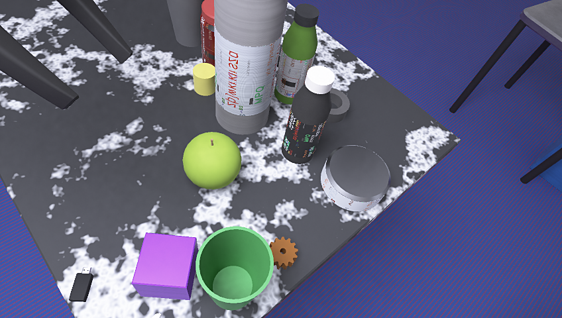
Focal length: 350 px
**Which object, the plug seen at (81, 285) or the cylinder seen at (204, 79), has more distance to the camera?
A. the plug
B. the cylinder**
B

**In this picture, how far from the camera is the bottle seen at (308, 116)?
A. 4 inches
B. 16 inches
C. 33 inches
D. 8 inches**
B

**How far from the cylinder seen at (204, 79) is the bottle seen at (308, 116)?
A. 34 inches
B. 16 inches
C. 7 inches
D. 3 inches**
C

**What is the depth value of point (183, 24)?
A. 10 inches
B. 21 inches**
B

**Camera distance of point (222, 165)?
A. 8 inches
B. 16 inches**
B

